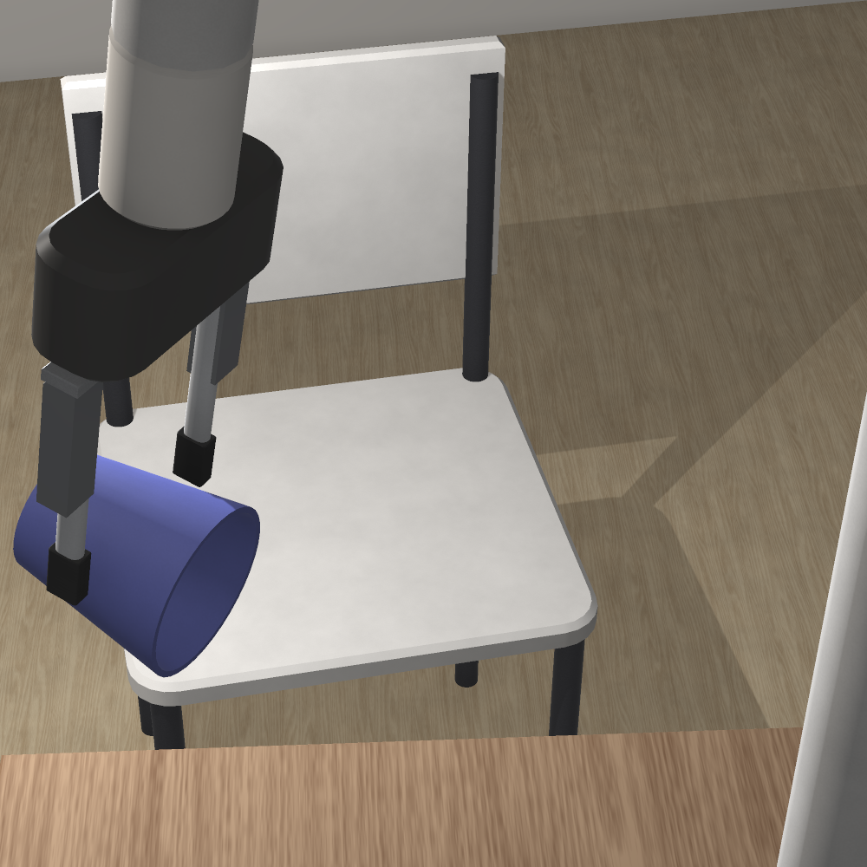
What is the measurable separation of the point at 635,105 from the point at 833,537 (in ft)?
3.87

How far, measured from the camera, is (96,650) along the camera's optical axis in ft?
8.08

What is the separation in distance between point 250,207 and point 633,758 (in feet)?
1.69

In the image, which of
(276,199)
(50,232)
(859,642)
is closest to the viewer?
(859,642)

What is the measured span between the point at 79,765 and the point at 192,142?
54.4 cm

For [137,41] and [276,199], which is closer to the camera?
[137,41]

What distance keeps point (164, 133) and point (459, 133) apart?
4.178ft

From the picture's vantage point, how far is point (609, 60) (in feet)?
12.13

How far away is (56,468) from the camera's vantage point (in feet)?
2.53

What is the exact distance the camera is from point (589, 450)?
109.62 inches

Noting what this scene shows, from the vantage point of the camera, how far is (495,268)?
206.6 cm

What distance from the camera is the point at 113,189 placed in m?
0.73

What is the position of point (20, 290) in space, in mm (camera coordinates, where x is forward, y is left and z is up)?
(3080, 636, 220)

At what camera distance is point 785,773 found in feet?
3.78

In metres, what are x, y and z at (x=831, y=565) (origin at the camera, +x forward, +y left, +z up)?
(2.600, -0.518, -0.172)

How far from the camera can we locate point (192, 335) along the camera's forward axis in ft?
2.79

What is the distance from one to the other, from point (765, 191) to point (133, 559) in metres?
2.63

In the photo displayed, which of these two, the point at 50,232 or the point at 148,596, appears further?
the point at 148,596

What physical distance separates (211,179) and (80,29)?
9.760ft

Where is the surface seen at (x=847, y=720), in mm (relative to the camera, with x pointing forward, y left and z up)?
(697, -144, -100)

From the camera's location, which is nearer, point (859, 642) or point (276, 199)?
point (859, 642)

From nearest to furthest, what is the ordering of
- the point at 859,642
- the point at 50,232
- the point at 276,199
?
the point at 859,642, the point at 50,232, the point at 276,199

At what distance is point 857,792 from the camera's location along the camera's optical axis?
71.4 centimetres
